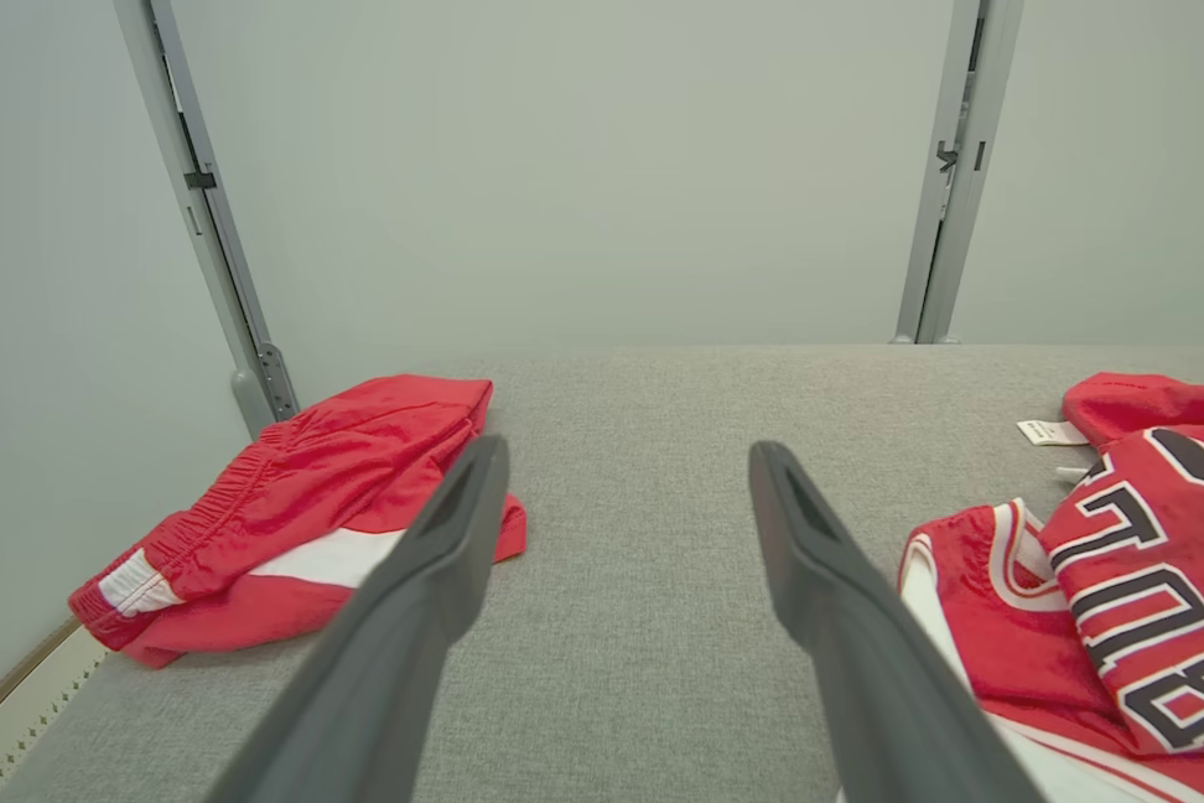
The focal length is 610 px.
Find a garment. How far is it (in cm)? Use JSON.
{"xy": [243, 571], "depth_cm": 27.7}
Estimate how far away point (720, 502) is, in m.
0.33
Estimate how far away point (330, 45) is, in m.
0.74
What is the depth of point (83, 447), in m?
0.59
